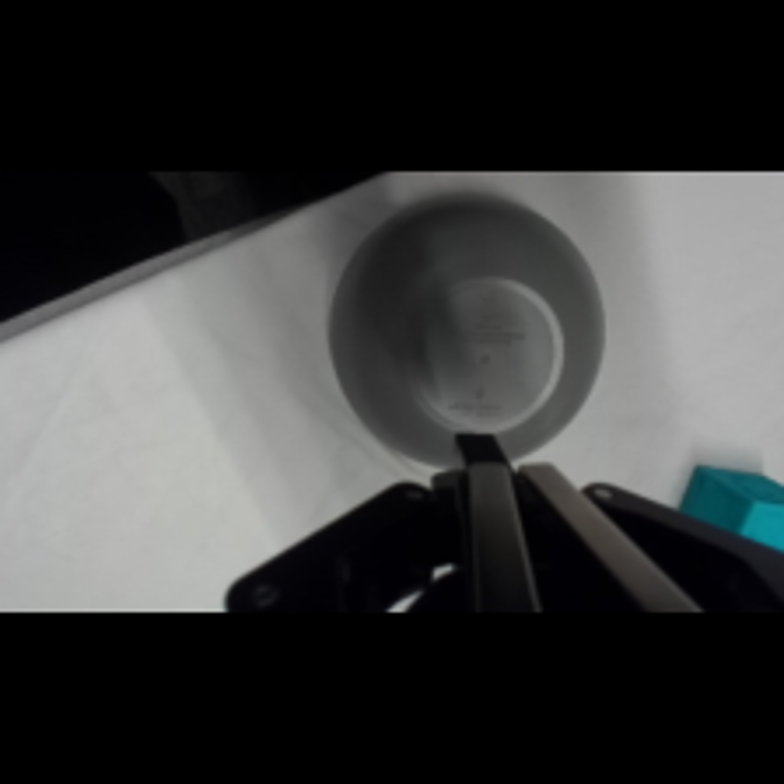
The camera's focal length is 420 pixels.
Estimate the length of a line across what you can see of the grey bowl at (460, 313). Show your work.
Actual size ≈ 16.2 cm
Edges: (330, 330), (603, 330)
Size in the image = 603 - 330 = 273 px
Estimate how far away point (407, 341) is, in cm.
22.7
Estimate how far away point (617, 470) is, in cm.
30.8
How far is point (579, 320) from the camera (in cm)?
24.1
